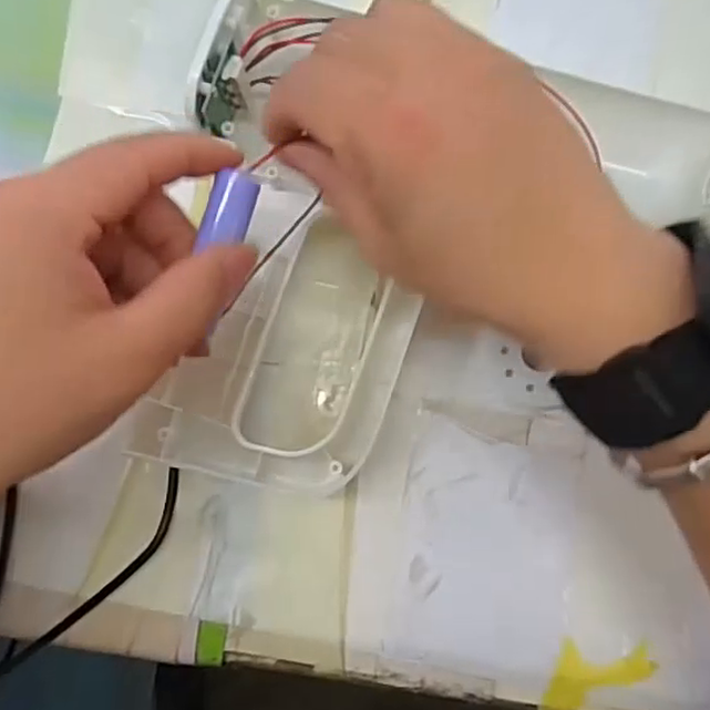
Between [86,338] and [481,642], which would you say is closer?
[86,338]

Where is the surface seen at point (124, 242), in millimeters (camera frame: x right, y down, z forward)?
(-70, -34, 223)

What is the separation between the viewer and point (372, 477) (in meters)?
0.289

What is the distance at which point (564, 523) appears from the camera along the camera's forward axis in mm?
281

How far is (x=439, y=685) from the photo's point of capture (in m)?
0.283

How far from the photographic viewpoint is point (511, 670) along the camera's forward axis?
280mm

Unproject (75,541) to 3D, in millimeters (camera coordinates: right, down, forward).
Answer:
(-108, 73, 283)

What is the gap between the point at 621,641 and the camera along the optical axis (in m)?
0.277

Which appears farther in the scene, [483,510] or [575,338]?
[483,510]

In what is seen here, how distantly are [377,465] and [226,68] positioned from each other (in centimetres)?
15.9

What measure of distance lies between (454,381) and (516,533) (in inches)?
2.53

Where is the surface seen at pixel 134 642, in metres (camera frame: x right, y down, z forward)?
(-0.086, 0.113, 0.284)

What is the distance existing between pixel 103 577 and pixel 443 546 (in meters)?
0.133

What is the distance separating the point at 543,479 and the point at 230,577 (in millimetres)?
128

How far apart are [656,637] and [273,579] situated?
0.490 feet

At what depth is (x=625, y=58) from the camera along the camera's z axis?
29.0 cm

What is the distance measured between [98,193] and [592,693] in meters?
0.253

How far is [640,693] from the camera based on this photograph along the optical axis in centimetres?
27.8

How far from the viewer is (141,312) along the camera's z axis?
0.192 m

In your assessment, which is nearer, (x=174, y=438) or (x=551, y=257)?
(x=551, y=257)

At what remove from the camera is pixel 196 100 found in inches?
9.92
